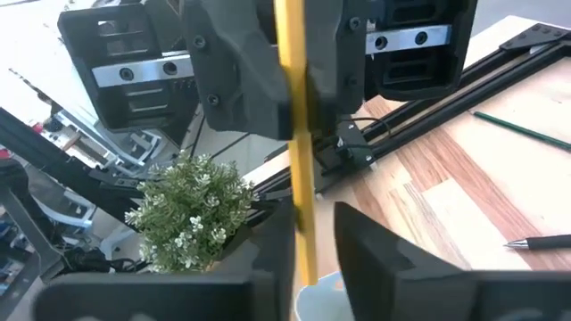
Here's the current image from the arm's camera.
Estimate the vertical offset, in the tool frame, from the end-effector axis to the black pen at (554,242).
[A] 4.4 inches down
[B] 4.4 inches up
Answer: [A] 4.4 inches down
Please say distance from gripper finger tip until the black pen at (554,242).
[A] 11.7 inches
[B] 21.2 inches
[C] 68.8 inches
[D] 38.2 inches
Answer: [A] 11.7 inches
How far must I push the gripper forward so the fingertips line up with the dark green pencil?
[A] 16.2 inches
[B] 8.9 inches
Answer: [B] 8.9 inches
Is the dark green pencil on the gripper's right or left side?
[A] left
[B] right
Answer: [B] right
